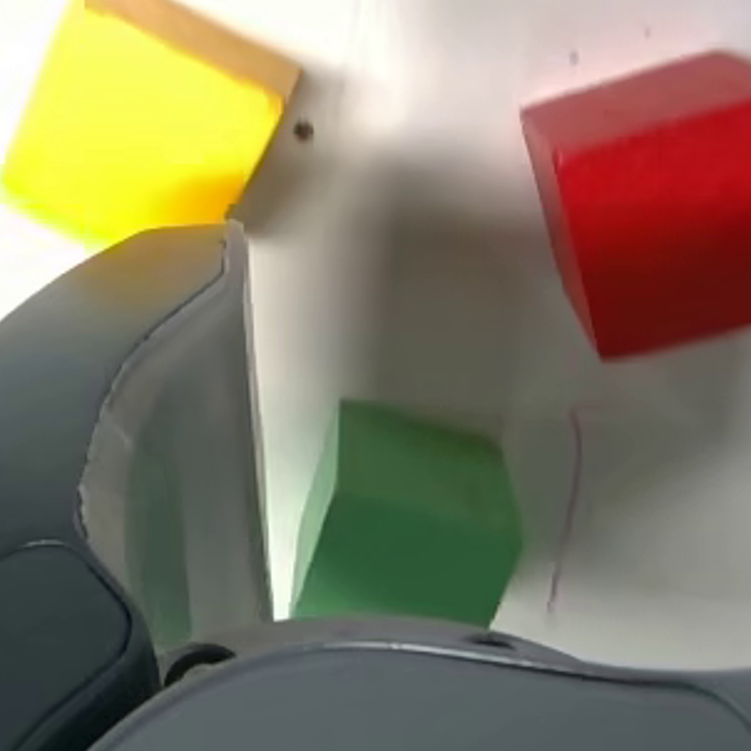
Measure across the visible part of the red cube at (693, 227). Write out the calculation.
True span ≈ 5.2 cm
Endpoints: (654, 68), (720, 333)
Apparent span = √((720 - 654)² + (333 - 68)²) = 273 px
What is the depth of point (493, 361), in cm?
21.9
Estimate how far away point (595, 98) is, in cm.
18.3
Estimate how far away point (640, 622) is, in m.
0.241
